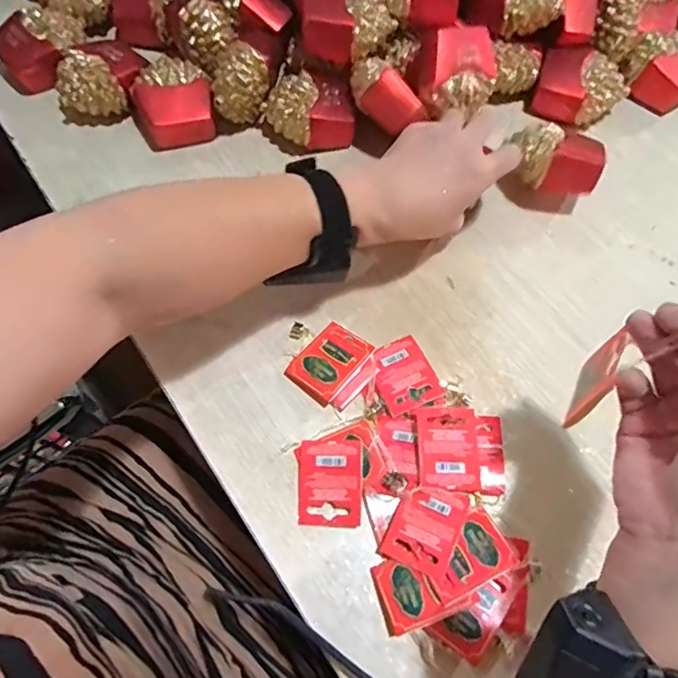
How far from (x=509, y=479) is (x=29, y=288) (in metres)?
0.334

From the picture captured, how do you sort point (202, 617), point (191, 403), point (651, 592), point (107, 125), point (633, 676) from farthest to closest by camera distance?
point (107, 125) > point (202, 617) > point (191, 403) > point (651, 592) > point (633, 676)

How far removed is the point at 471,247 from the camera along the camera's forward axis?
48.5cm

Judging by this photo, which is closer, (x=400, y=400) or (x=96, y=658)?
(x=96, y=658)

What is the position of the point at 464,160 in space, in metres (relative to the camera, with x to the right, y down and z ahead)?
(0.095, -0.135, 0.410)

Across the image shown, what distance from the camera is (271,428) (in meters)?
0.411

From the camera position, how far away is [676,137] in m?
0.551

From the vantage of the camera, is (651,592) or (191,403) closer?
(651,592)

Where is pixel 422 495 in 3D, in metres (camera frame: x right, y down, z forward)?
(0.059, 0.110, 0.380)

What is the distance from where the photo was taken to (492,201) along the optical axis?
0.508 metres

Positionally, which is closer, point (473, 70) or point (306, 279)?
point (306, 279)

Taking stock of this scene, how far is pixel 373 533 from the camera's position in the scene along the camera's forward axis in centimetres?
38.1

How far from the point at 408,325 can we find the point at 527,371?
0.104 metres

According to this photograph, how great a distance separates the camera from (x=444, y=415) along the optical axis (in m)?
0.407

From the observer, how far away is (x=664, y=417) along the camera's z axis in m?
0.284

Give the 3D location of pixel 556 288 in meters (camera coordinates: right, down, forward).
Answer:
(0.191, -0.044, 0.473)

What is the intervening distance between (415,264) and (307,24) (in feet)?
0.767

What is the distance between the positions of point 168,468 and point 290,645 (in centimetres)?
20.7

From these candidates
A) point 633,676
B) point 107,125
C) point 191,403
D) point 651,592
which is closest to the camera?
point 633,676

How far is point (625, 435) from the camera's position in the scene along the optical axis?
295mm

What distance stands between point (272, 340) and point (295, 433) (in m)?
0.080

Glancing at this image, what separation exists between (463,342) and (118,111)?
39.3 centimetres

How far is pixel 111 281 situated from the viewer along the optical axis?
281mm
